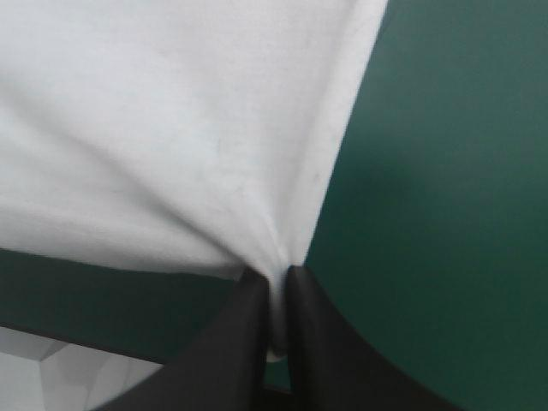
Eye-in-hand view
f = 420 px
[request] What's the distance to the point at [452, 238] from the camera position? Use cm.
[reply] 14.9 centimetres
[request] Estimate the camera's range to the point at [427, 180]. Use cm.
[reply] 14.3 centimetres
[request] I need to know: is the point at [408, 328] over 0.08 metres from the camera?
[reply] yes
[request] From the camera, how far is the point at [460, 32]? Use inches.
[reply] 5.1 inches
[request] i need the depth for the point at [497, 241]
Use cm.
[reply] 14.9 centimetres
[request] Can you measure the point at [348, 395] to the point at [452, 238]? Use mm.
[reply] 101 millimetres
